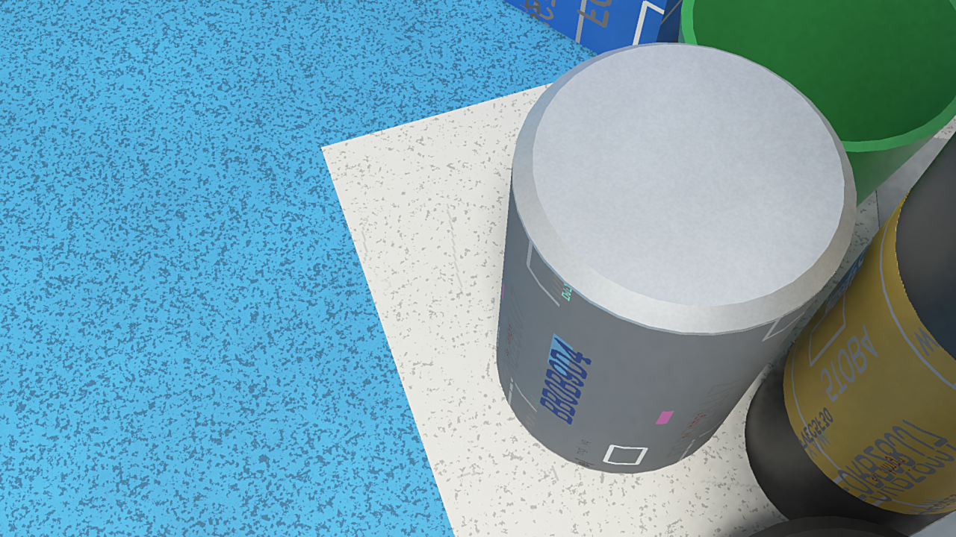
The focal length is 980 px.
how far between the can near column 661, row 248 and point column 570, row 347
Answer in centimeters. Just the number. -> 3.6
If you measured from the camera, would the can near column 661, row 248 or point column 446, row 305 be closer? -> can near column 661, row 248
How far does point column 579, row 83 lie from the point of view of this shot? Answer in centimeters. Just the number. -> 21.7
From this vantage point, how far off is point column 495, row 271? Answer in centimeters. Just the number. -> 31.9
Depth estimate for point column 570, row 347, please. Answer in centimeters. Just the number. -> 22.1
